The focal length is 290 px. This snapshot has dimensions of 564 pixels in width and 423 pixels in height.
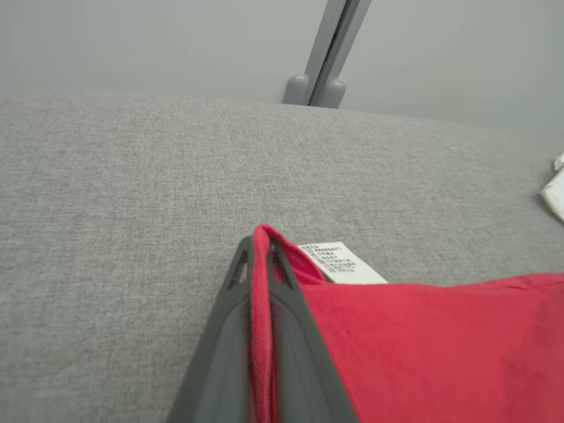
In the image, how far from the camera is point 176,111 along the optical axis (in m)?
0.186

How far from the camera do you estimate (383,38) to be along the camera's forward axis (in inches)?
19.73

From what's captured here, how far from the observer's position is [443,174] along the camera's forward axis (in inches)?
8.10

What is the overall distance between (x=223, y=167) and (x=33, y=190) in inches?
3.47

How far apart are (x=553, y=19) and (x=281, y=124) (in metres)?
0.644

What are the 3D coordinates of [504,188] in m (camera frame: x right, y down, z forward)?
(0.160, -0.017, 0.213)

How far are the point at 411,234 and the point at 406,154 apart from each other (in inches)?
3.20

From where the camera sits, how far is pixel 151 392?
0.084m

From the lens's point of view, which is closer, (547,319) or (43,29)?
(547,319)

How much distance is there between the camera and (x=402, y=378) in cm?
9.9

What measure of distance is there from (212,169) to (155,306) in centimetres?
7.9

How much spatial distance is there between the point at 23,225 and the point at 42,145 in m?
0.053

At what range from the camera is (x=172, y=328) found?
0.097 m

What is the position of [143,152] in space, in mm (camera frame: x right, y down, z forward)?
(-74, -32, 151)

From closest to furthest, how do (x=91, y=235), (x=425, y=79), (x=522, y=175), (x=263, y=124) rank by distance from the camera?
(x=91, y=235)
(x=263, y=124)
(x=522, y=175)
(x=425, y=79)

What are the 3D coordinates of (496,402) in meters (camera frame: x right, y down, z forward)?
(0.077, 0.069, 0.100)

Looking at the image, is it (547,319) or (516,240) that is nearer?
(547,319)

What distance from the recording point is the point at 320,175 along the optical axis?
0.564 ft

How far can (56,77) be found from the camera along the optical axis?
442mm

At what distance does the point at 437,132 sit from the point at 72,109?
274mm

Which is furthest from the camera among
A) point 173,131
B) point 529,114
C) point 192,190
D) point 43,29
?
point 529,114

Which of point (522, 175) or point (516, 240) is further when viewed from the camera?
point (522, 175)

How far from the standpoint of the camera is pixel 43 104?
16.1cm
